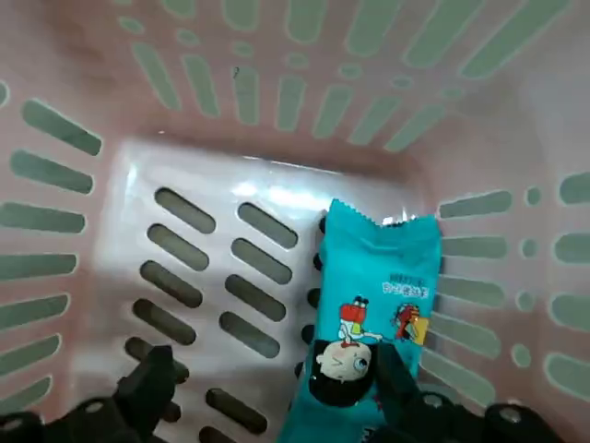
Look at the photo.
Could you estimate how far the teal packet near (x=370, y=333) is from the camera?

About 5.6 in.

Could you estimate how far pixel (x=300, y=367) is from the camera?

About 6.8 in.

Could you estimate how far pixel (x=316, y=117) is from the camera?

About 5.6 in.

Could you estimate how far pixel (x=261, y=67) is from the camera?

About 4.5 in.

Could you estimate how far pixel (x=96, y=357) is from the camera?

About 6.5 in.

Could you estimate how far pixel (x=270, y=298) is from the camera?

About 6.9 in.

